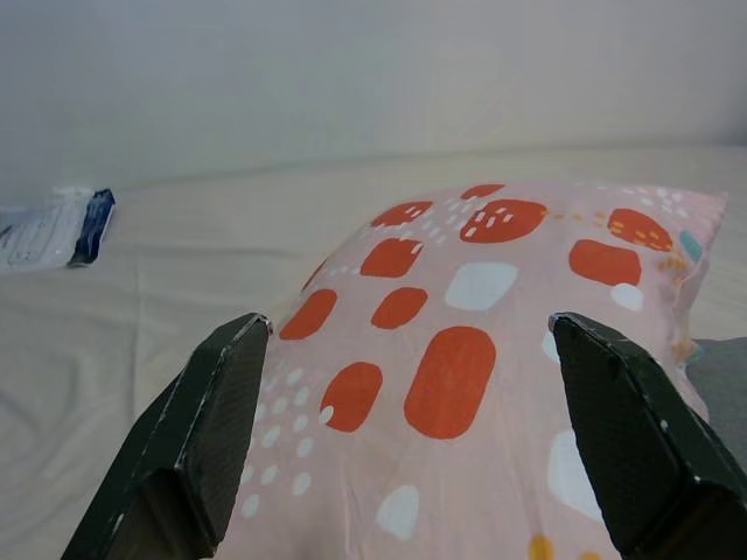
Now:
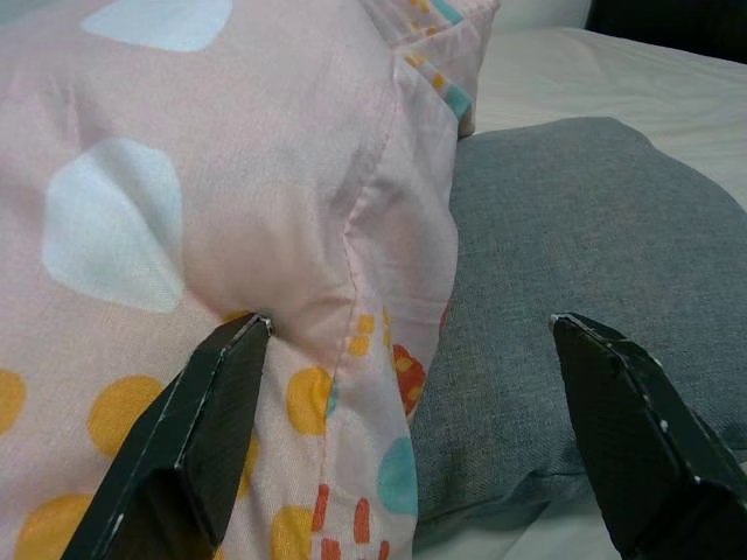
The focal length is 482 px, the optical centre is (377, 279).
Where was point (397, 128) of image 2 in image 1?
hidden
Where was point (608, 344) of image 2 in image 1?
on the gripper
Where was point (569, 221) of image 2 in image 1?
out of view
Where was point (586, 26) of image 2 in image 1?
out of view
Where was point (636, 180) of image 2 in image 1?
out of view
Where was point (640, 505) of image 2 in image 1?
on the gripper
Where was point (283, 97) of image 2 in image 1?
hidden
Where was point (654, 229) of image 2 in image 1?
out of view
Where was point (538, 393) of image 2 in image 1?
out of view
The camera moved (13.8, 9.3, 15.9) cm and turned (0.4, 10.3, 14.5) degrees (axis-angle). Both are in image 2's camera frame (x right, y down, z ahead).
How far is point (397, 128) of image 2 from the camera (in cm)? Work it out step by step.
In image 1: hidden, so can't triangulate
Depth ≈ 14.3 cm
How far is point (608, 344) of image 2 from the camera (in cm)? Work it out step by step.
In image 1: it moves with the camera, so can't triangulate
Depth ≈ 9.0 cm
